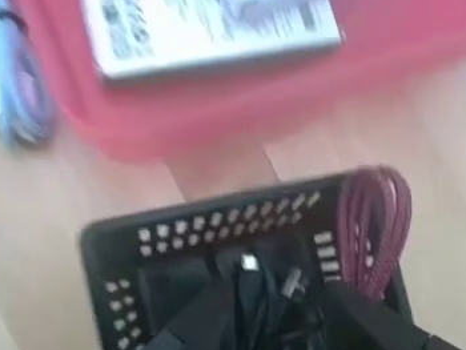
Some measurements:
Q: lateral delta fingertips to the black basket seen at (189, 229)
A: Left by 3.0 centimeters.
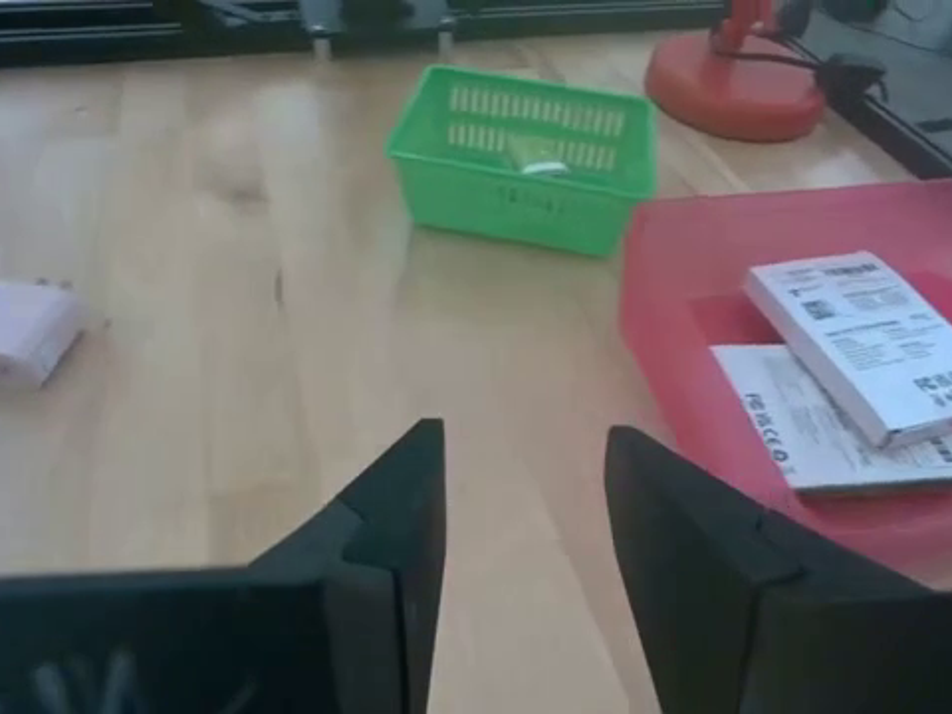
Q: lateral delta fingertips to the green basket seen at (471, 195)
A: Left by 1.9 centimeters.
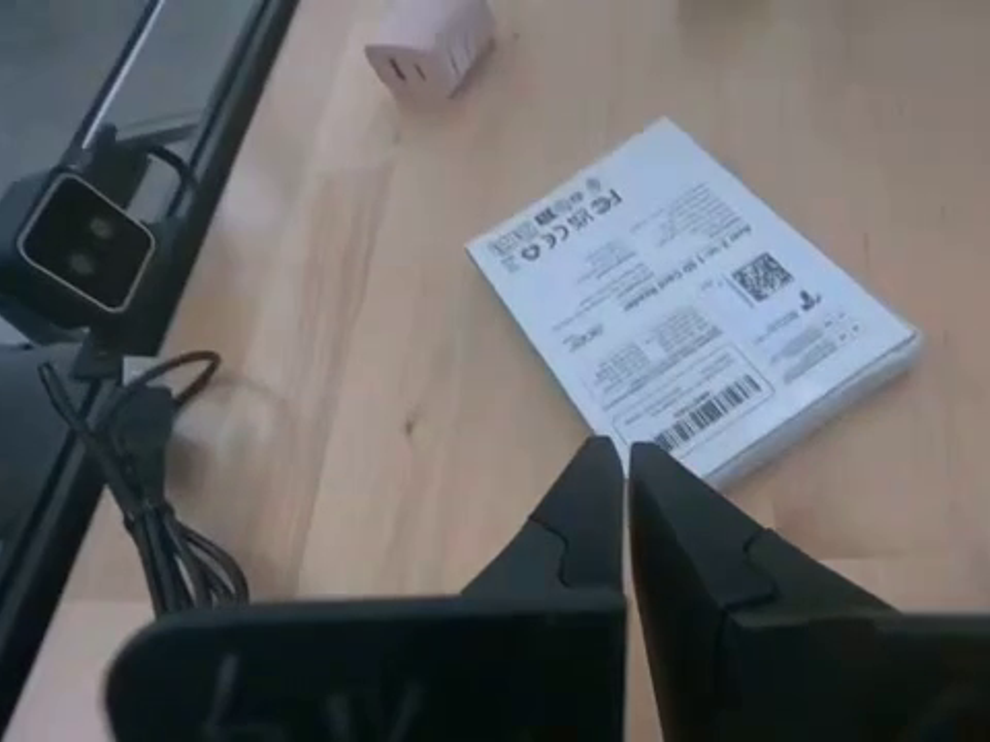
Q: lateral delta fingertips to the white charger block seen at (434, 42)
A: Left by 7.0 centimeters.
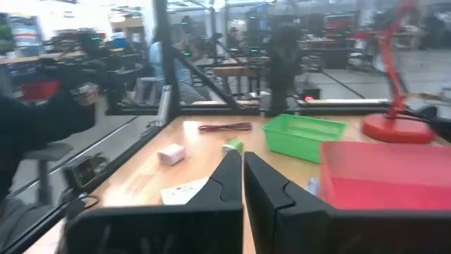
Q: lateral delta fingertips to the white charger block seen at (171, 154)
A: Left by 12.2 centimeters.
